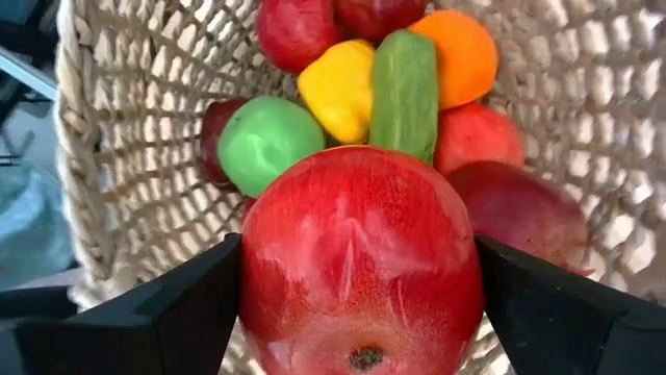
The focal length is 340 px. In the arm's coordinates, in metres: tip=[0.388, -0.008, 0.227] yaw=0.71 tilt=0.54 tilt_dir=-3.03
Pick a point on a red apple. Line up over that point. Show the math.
Red apple: pixel (361, 303)
Where the gripper would land: (363, 246)
Error right in the image ≈ 0.010 m
Error up in the image ≈ -0.007 m
Image right, in the arm's axes = (cos(yaw), sin(yaw)) = (cos(0.71), sin(0.71)) = (0.758, 0.652)
Image up, in the arm's axes = (-sin(yaw), cos(yaw)) = (-0.652, 0.758)
Move = error right · image right + error up · image up = 0.010 · (0.758, 0.652) + (-0.007) · (-0.652, 0.758) = (0.012, 0.001) m
New position = tip + move = (0.388, -0.008) + (0.012, 0.001) = (0.400, -0.007) m
Length of the move = √(0.012² + 0.001²) = 0.012 m
Lined up already (within 0.02 m)? 0.012 < 0.02, so yes
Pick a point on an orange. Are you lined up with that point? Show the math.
Orange: pixel (468, 60)
Where the gripper would land: (363, 246)
Error right in the image ≈ 0.018 m
Error up in the image ≈ 0.098 m
Image right, in the arm's axes = (cos(yaw), sin(yaw)) = (cos(0.71), sin(0.71)) = (0.758, 0.652)
Image up, in the arm's axes = (-sin(yaw), cos(yaw)) = (-0.652, 0.758)
Move = error right · image right + error up · image up = 0.018 · (0.758, 0.652) + 0.098 · (-0.652, 0.758) = (-0.050, 0.086) m
New position = tip + move = (0.388, -0.008) + (-0.050, 0.086) = (0.338, 0.078) m
Length of the move = √((-0.050)² + 0.086²) = 0.099 m
Lined up (within 0.02 m)? 0.099 ≥ 0.02, so no
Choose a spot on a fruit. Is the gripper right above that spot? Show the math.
Fruit: pixel (480, 135)
Where the gripper would land: (363, 246)
Error right in the image ≈ 0.027 m
Error up in the image ≈ 0.047 m
Image right, in the arm's axes = (cos(yaw), sin(yaw)) = (cos(0.71), sin(0.71)) = (0.758, 0.652)
Image up, in the arm's axes = (-sin(yaw), cos(yaw)) = (-0.652, 0.758)
Move = error right · image right + error up · image up = 0.027 · (0.758, 0.652) + 0.047 · (-0.652, 0.758) = (-0.010, 0.053) m
New position = tip + move = (0.388, -0.008) + (-0.010, 0.053) = (0.378, 0.045) m
Length of the move = √((-0.010)² + 0.053²) = 0.054 m
Lined up (within 0.02 m)? 0.054 ≥ 0.02, so no
